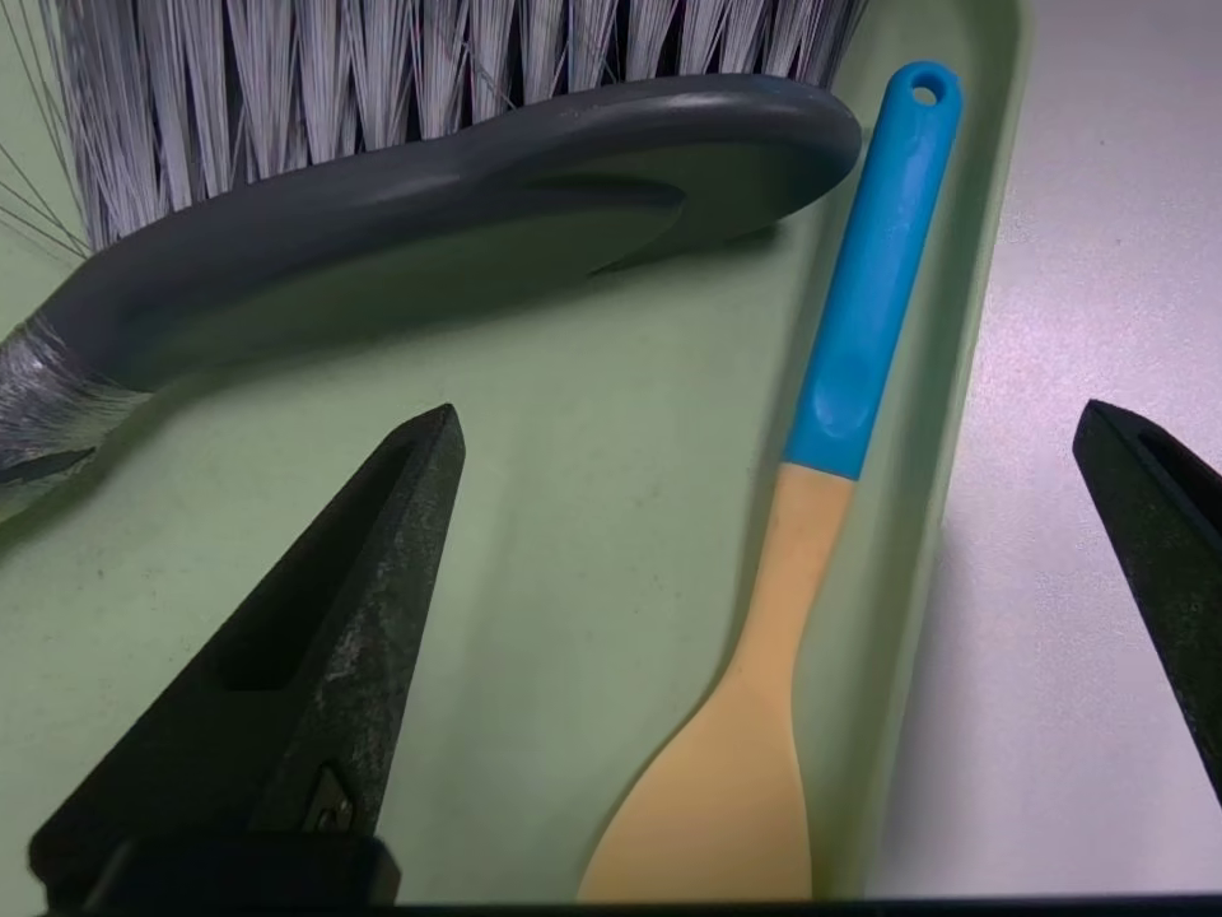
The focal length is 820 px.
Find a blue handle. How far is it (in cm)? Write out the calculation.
Location: (881, 250)
Endpoints: (819, 469), (934, 62)
Apparent size = sqrt((934 - 819)**2 + (469 - 62)**2) = 423 px
Physical size ~ 8.2 cm
Distance from the camera = focal length * physical size / apparent size = 820 * 8.2 / 423 = 15.9 cm
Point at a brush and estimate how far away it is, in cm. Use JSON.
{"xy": [355, 167], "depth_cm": 12.3}
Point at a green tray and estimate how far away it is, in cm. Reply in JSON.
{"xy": [621, 386], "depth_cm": 16.3}
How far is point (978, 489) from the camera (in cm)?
16.2
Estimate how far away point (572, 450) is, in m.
0.161
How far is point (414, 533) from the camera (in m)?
0.100
